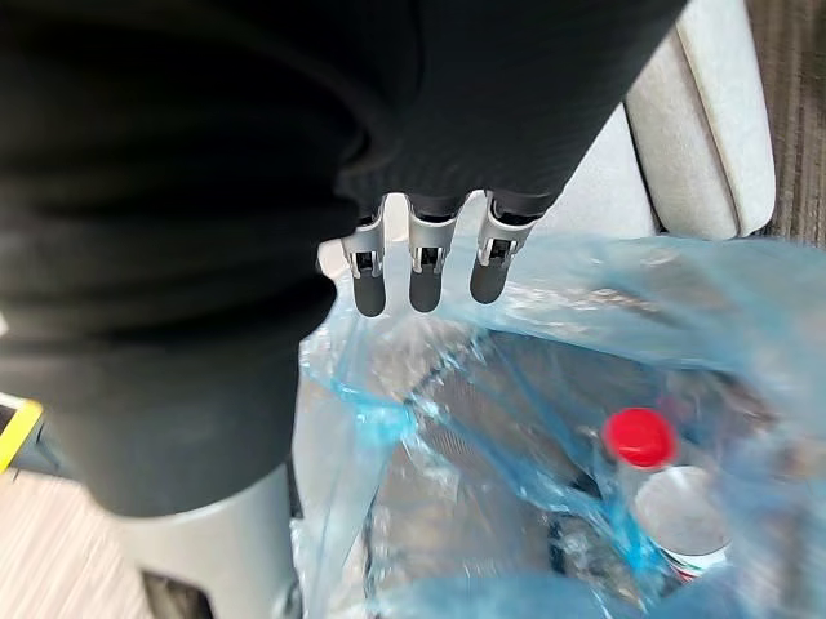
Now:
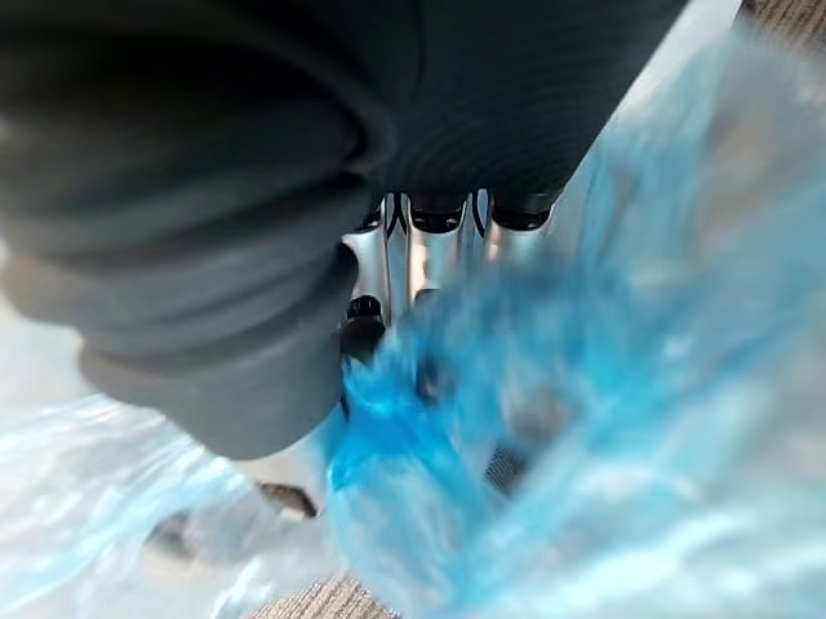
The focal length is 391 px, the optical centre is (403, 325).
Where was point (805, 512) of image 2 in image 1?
out of view
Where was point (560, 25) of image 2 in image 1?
on the gripper
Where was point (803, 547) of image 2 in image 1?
out of view
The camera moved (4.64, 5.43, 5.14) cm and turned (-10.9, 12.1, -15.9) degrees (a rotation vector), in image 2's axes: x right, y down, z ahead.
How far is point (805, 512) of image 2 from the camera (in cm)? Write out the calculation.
Same point in image 1: out of view, so can't triangulate
Estimated depth: about 16.1 cm
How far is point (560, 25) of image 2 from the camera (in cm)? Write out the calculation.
Same point in image 1: it moves with the camera, so can't triangulate
Estimated depth: about 4.2 cm
